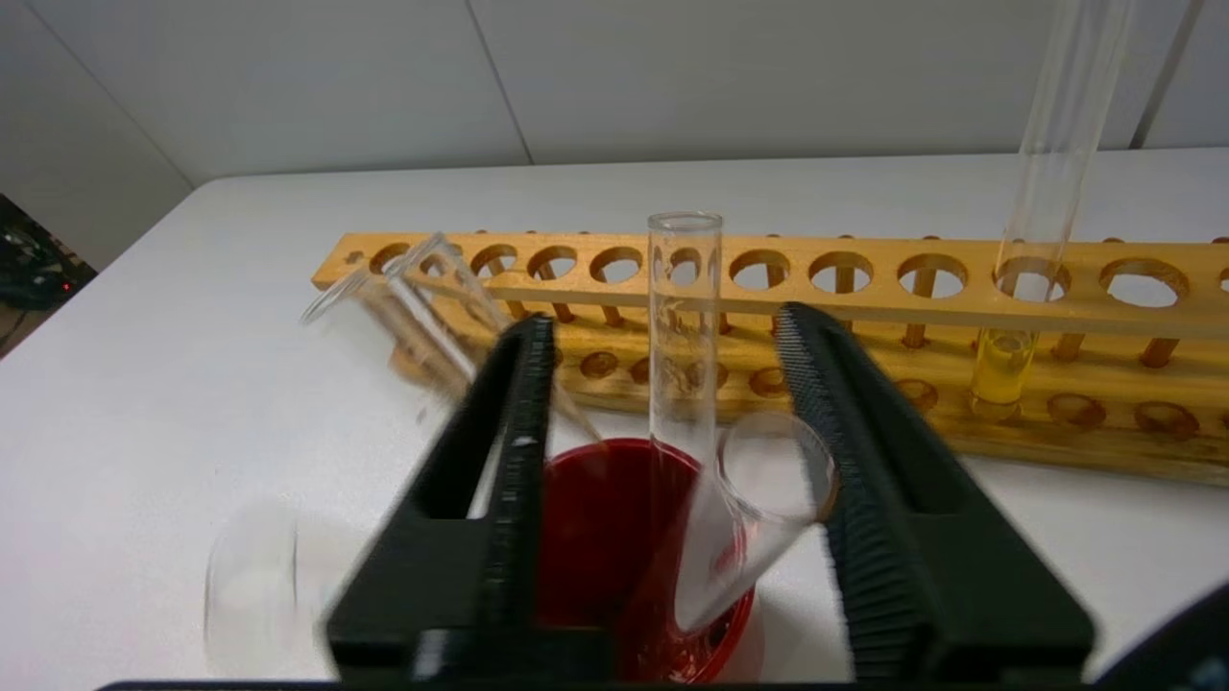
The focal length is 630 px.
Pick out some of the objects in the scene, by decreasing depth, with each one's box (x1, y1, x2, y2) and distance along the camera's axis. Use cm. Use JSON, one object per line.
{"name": "clear plastic cylinder", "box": [203, 501, 369, 678], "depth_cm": 30.6}
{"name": "wooden test tube rack", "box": [313, 231, 1229, 486], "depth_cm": 24.9}

